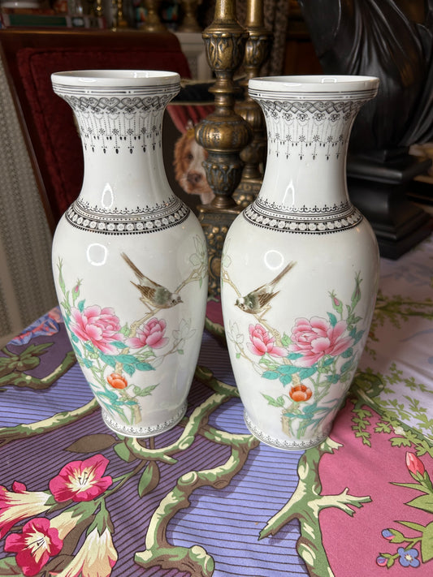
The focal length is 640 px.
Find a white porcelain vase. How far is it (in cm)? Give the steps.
Position in the image: (299, 264)
Opposite edges: (286, 446), (315, 76)
Span in pixels = sqrt((315 - 286)^2 + (446 - 76)^2) = 371 px
Physical span ≈ 29.5 cm
Depth = focal length * physical span / span in pixels = 640 * 29.5 / 371 = 50.9 cm
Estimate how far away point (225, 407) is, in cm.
64.2
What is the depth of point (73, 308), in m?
0.536
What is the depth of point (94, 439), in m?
0.604
